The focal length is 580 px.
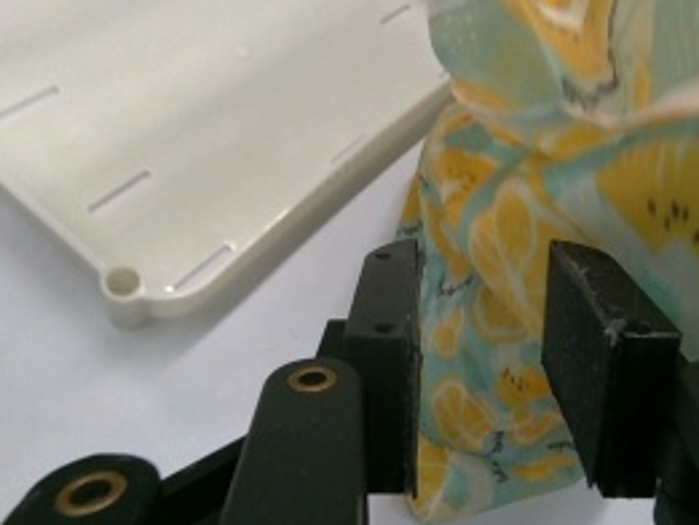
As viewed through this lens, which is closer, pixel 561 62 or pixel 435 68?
pixel 561 62

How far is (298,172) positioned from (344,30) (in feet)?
0.399

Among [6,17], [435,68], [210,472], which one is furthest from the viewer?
[435,68]

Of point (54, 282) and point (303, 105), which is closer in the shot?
point (54, 282)

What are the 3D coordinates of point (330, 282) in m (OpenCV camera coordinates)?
(-0.009, 0.011, 0.317)

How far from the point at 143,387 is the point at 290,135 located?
0.162 metres

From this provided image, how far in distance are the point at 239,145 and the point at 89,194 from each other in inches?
3.15

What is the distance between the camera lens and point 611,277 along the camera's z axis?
9.0 centimetres

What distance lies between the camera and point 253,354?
0.290 meters

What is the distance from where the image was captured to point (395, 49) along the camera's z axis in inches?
15.85

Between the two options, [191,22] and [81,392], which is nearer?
[81,392]

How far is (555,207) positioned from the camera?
12.0 centimetres

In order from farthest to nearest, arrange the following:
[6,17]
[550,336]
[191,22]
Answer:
1. [191,22]
2. [6,17]
3. [550,336]

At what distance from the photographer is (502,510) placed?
0.945 ft

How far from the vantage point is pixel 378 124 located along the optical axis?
0.370 metres

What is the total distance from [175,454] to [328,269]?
11.8cm

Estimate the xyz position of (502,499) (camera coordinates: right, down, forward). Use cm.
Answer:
(6.6, 10.2, 24.1)

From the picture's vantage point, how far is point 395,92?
385 millimetres

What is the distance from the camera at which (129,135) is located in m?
0.321

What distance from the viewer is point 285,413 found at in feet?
0.226

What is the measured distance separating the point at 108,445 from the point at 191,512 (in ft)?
0.690

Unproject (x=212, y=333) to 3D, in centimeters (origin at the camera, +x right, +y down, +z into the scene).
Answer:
(-6.4, 3.4, 28.9)

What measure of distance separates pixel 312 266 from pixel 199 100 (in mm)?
115
